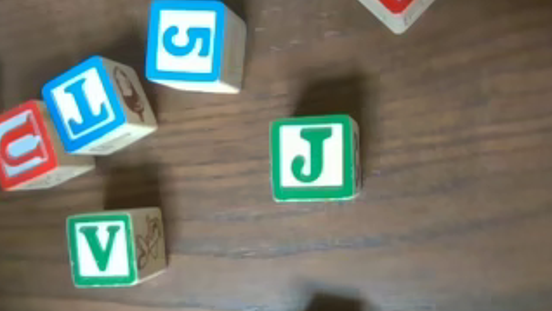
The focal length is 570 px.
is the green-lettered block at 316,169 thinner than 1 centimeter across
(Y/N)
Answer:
N
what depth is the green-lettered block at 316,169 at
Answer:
about 20.3 centimeters
